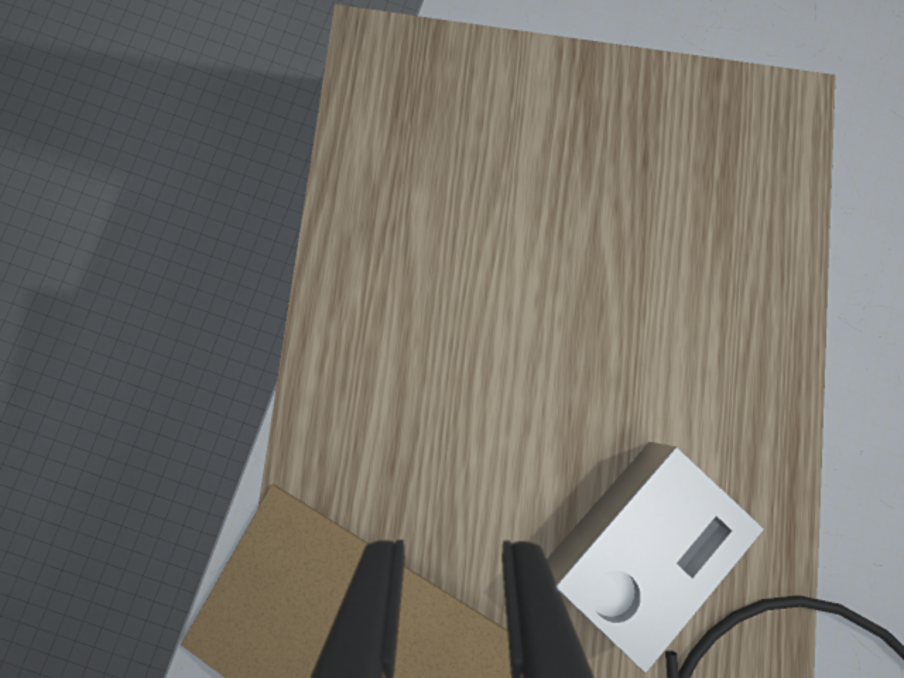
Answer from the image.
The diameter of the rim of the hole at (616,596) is 0.029 meters.
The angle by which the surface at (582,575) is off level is 0°.
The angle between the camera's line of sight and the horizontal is 83°.
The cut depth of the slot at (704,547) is 0.015 meters.
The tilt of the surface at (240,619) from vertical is 78°.
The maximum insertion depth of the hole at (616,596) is 0.009 meters.
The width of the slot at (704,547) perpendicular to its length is 0.013 meters.
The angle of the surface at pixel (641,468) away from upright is 0°.
